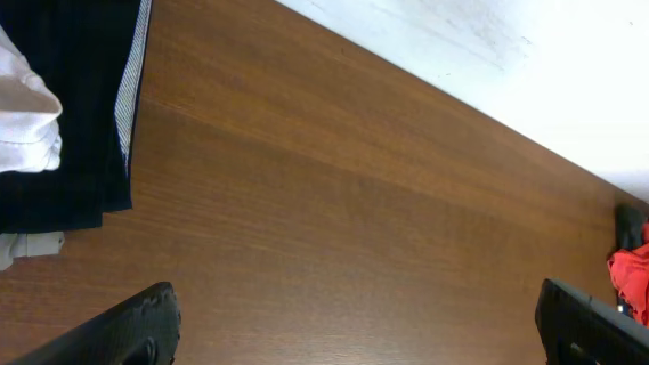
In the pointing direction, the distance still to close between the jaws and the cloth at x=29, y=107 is 127 mm.
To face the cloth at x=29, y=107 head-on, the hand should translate 184 mm left and 13 mm up.
